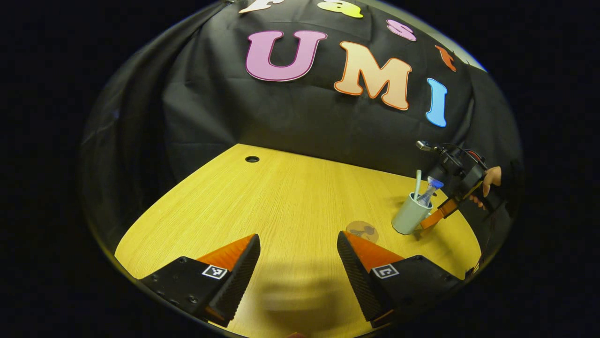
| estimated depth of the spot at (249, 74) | 44 centimetres |
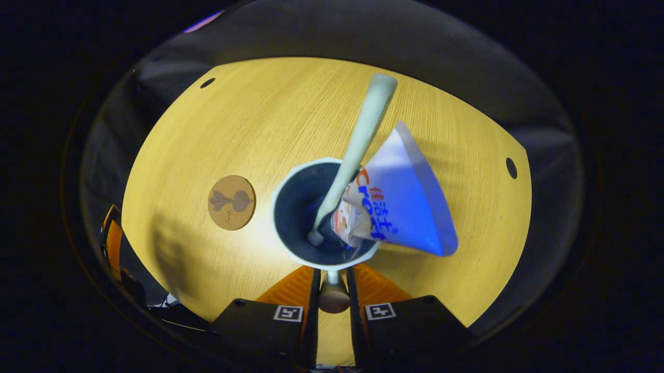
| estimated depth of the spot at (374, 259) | 21 centimetres |
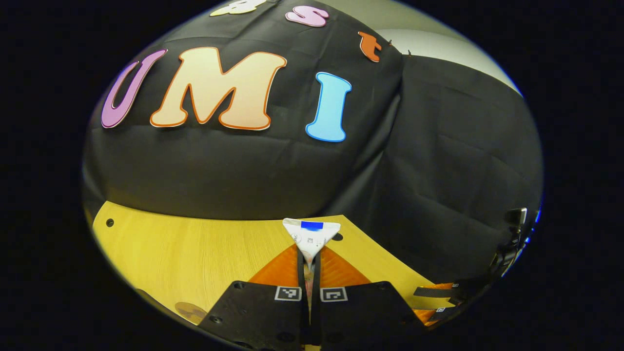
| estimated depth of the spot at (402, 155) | 64 centimetres |
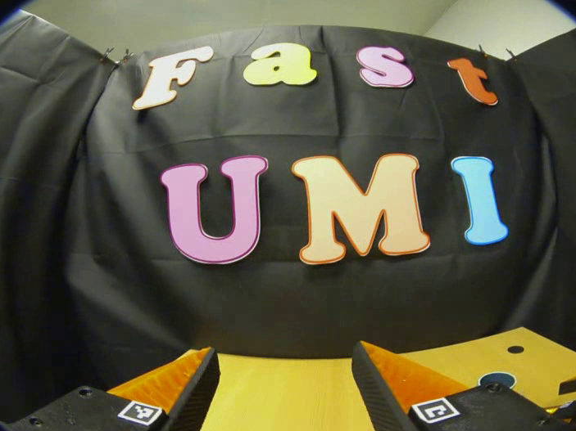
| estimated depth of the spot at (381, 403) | 7 centimetres |
